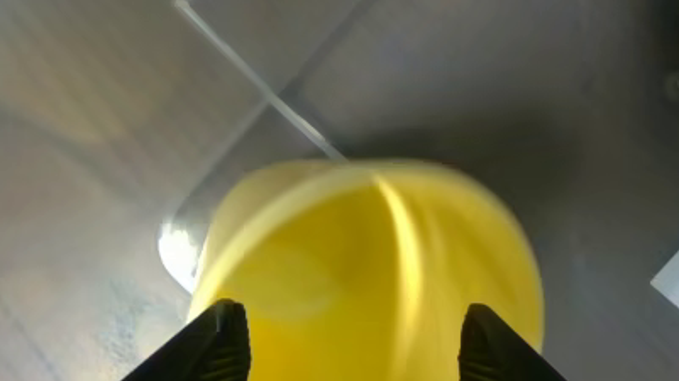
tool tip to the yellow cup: 9 centimeters
